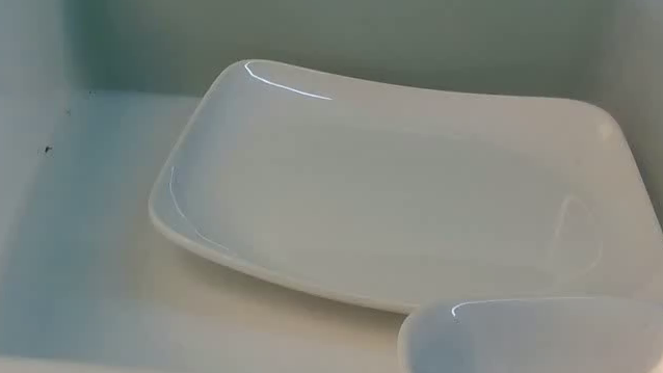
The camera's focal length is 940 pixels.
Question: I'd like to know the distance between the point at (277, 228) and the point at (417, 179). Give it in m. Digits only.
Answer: 0.096

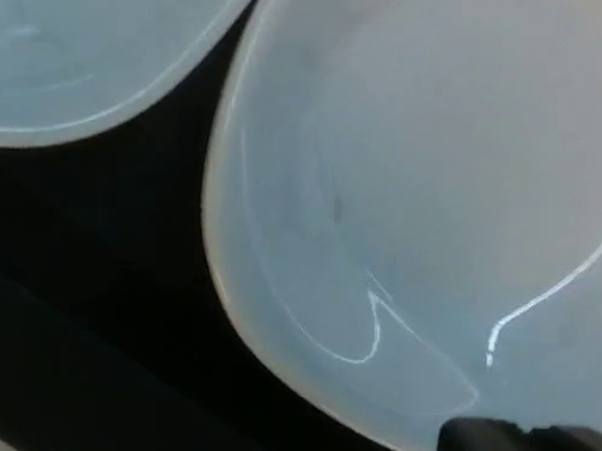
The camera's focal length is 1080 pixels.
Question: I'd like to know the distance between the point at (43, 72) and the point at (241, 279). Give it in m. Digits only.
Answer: 0.052

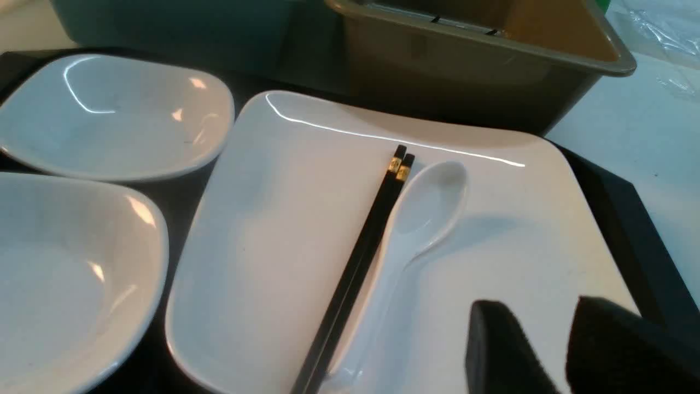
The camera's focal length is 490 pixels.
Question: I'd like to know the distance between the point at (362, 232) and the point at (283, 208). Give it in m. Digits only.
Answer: 0.051

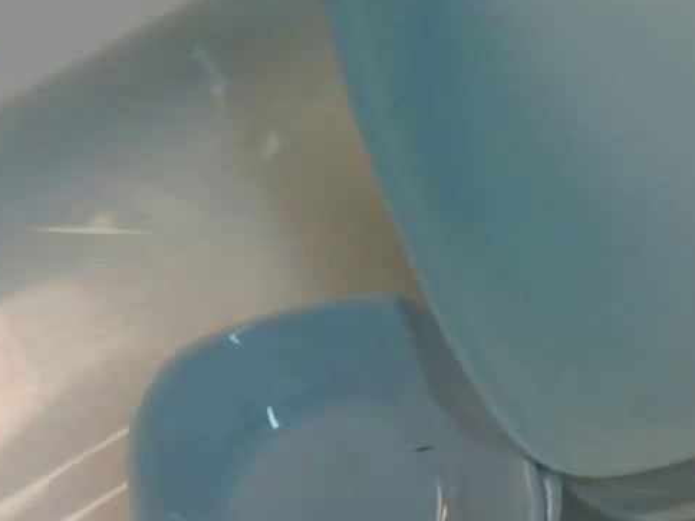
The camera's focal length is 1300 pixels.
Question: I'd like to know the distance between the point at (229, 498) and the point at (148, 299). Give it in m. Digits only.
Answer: 0.097

